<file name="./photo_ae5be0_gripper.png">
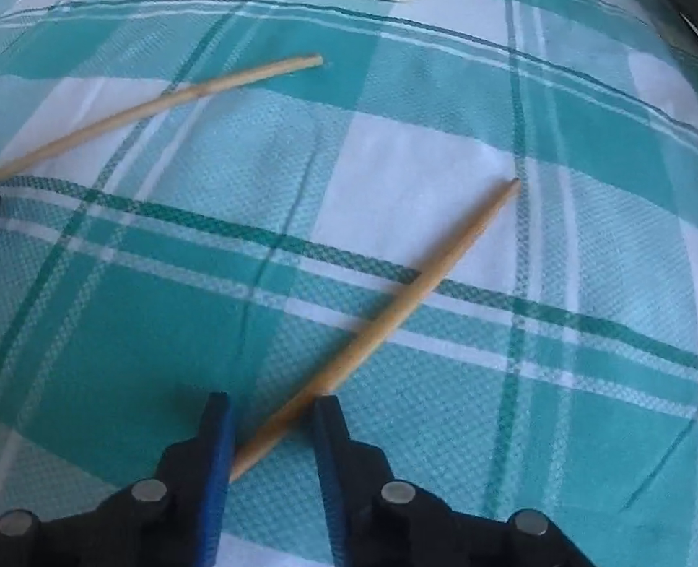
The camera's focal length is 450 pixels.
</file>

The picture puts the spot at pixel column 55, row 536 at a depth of 5.6 cm.
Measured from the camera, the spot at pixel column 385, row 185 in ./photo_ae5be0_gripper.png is 17.0 cm away.
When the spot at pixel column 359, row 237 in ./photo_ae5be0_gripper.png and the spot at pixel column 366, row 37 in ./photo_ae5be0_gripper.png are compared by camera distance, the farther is the spot at pixel column 366, row 37 in ./photo_ae5be0_gripper.png.
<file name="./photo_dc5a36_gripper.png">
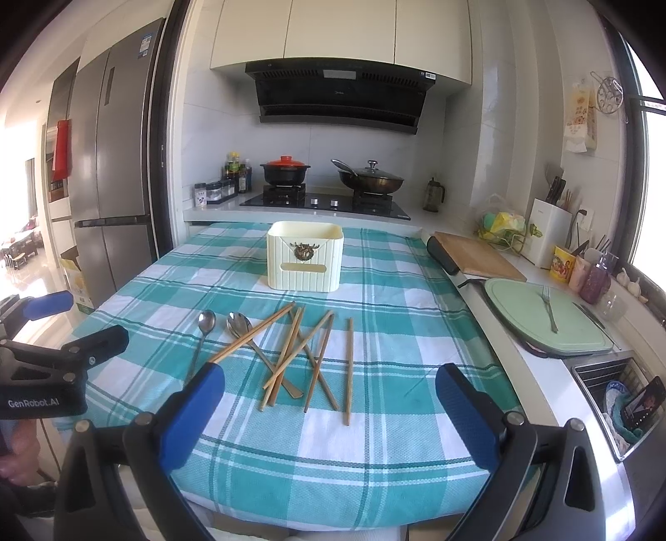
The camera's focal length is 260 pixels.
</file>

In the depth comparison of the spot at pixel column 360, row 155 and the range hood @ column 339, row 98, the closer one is the range hood @ column 339, row 98.
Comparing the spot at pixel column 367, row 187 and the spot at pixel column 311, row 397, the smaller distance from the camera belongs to the spot at pixel column 311, row 397.
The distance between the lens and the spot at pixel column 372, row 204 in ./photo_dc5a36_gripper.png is 114.5 cm.
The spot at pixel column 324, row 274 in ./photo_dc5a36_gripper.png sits 54.7 cm from the camera.
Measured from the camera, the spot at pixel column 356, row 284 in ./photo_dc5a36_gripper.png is 61.0 cm away.
